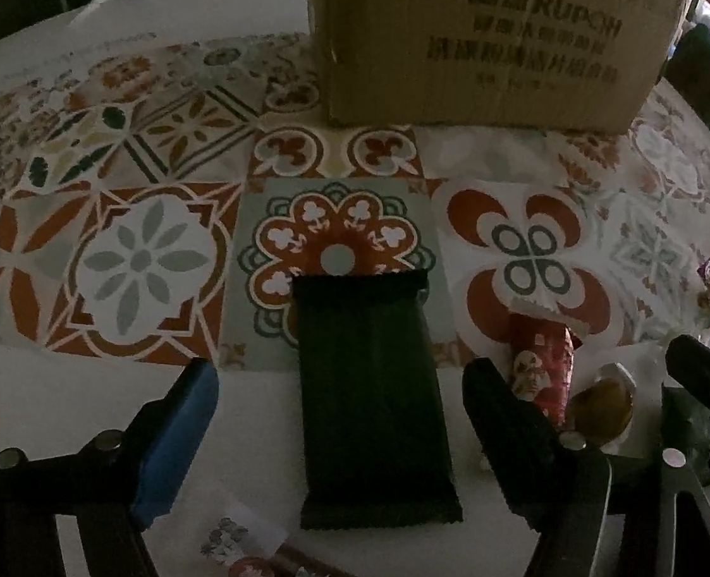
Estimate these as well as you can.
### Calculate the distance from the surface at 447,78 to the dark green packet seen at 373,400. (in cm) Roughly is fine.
16

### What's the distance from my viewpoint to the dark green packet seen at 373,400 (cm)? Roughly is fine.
13

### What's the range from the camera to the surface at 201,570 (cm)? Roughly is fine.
10

